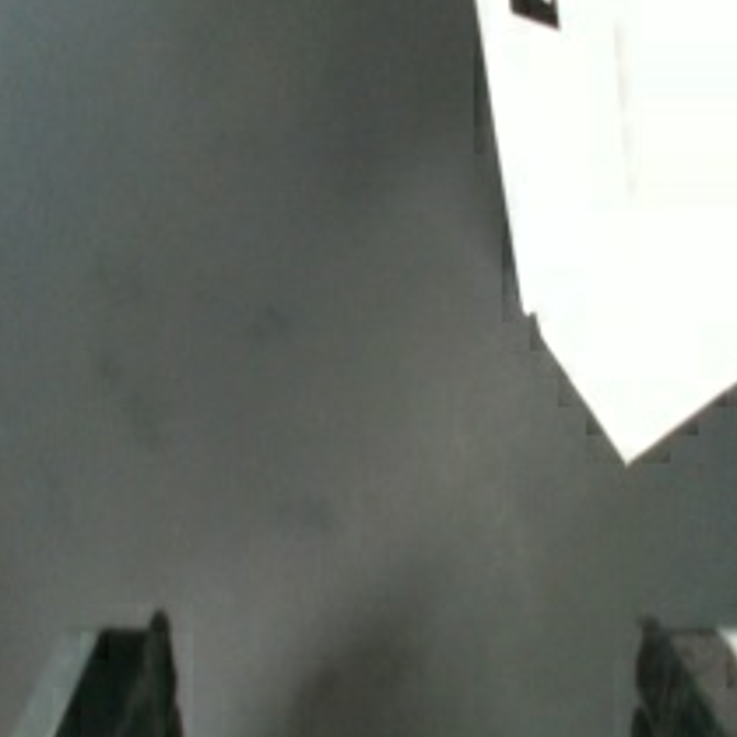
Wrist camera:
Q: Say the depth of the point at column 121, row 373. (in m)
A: 0.123 m.
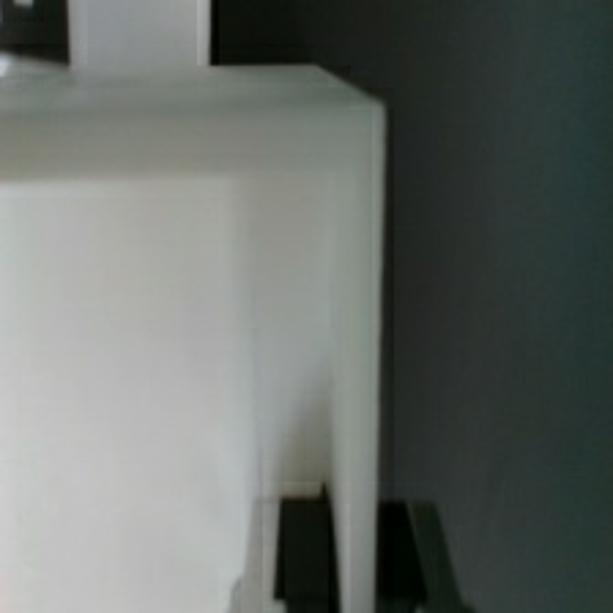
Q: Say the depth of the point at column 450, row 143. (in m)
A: 0.172 m.
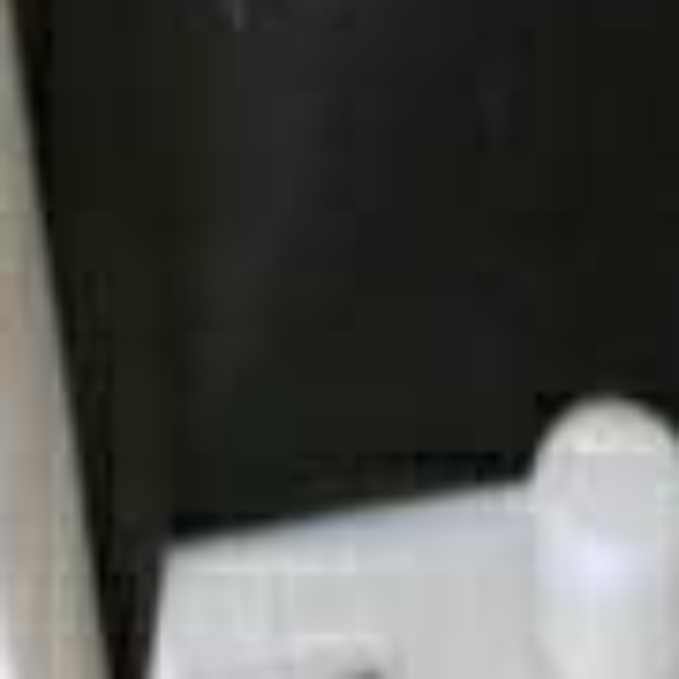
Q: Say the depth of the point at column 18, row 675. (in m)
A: 0.144 m.
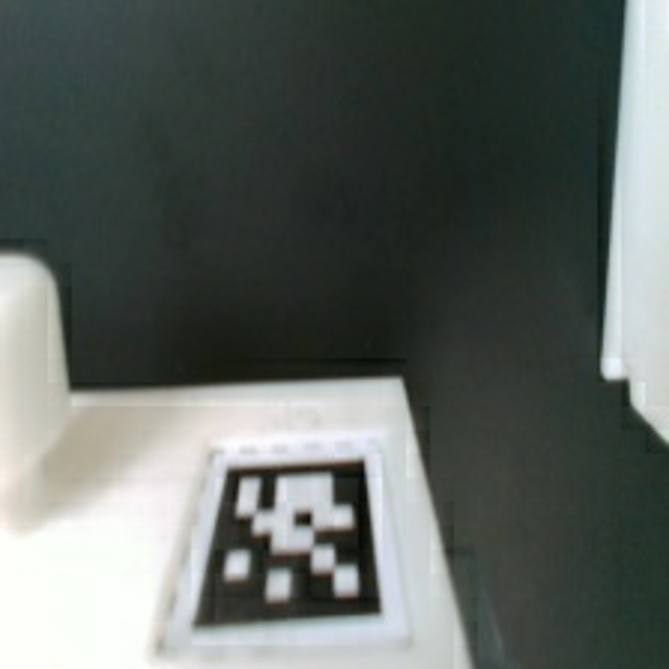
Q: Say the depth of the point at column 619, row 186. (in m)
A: 0.096 m.
